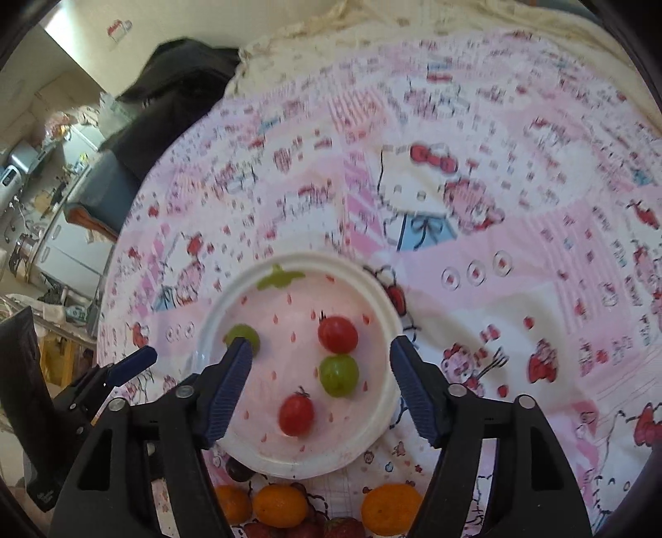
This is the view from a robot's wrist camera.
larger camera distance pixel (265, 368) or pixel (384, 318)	Pixel (265, 368)
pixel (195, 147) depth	45.6 centimeters
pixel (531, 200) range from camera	15.9 centimeters
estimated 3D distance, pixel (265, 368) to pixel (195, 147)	48.4 centimeters
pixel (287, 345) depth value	22.7 centimeters
